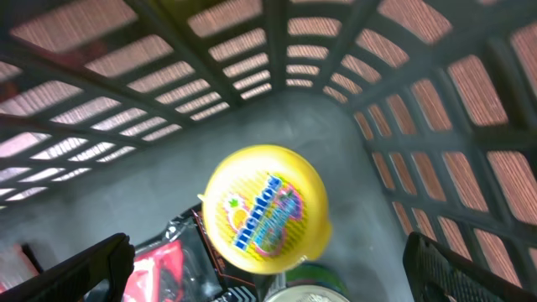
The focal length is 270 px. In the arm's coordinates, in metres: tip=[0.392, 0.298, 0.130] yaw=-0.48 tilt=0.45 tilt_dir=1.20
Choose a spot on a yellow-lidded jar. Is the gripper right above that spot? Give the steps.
Yellow-lidded jar: pixel (265, 200)
Spot straight below the gripper: (268, 232)
Offset right in the image ≈ -0.002 m
Offset up in the image ≈ 0.012 m
Image right, in the arm's axes = (cos(yaw), sin(yaw)) = (cos(-0.48), sin(-0.48)) = (0.887, -0.462)
Image up, in the arm's axes = (-sin(yaw), cos(yaw)) = (0.462, 0.887)
Move = offset right * image right + offset up * image up = -0.002 * (0.887, -0.462) + 0.012 * (0.462, 0.887) = (0.004, 0.012) m
New position = tip + move = (0.392, 0.298) + (0.004, 0.012) = (0.396, 0.310) m
Length of the move = sqrt(0.004^2 + 0.012^2) = 0.013 m
Lined up (within 0.02 m)? 0.013 < 0.02, so yes
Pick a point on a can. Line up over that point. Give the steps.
Can: pixel (308, 283)
Spot straight below the gripper: (268, 232)
Offset right in the image ≈ 0.024 m
Offset up in the image ≈ -0.054 m
Image right, in the arm's axes = (cos(yaw), sin(yaw)) = (cos(-0.48), sin(-0.48)) = (0.887, -0.462)
Image up, in the arm's axes = (-sin(yaw), cos(yaw)) = (0.462, 0.887)
Move = offset right * image right + offset up * image up = 0.024 * (0.887, -0.462) + (-0.054) * (0.462, 0.887) = (-0.004, -0.059) m
New position = tip + move = (0.392, 0.298) + (-0.004, -0.059) = (0.388, 0.239) m
Length of the move = sqrt((-0.004)^2 + (-0.059)^2) = 0.059 m
Lined up already (within 0.02 m)? 0.059 >= 0.02, so no
